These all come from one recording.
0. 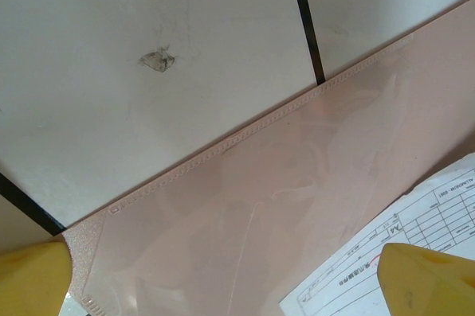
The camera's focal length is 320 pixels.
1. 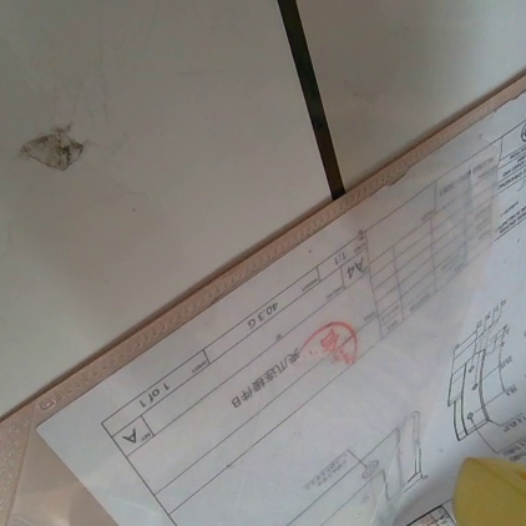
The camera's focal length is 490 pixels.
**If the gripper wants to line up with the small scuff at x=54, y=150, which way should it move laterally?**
left

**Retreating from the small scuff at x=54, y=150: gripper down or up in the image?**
down

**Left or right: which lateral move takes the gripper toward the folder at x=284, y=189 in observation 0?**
right

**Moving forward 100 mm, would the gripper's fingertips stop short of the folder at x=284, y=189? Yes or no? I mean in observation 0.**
No

